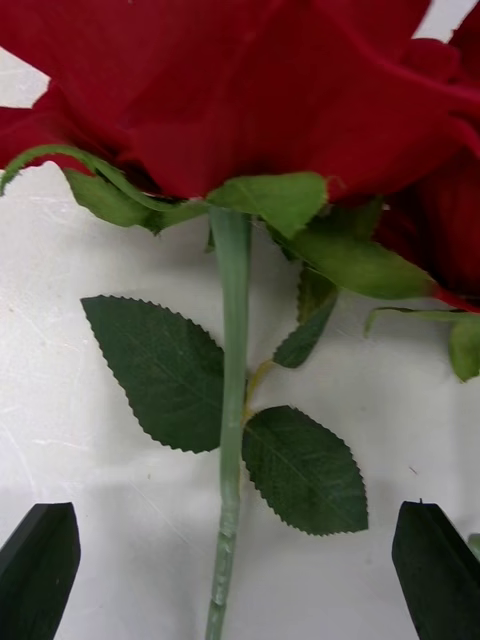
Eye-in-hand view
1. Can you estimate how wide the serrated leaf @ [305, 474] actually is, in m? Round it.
0.03 m
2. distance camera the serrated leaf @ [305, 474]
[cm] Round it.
12 cm
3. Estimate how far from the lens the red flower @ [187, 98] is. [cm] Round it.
5 cm
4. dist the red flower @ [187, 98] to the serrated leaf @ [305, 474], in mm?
111 mm
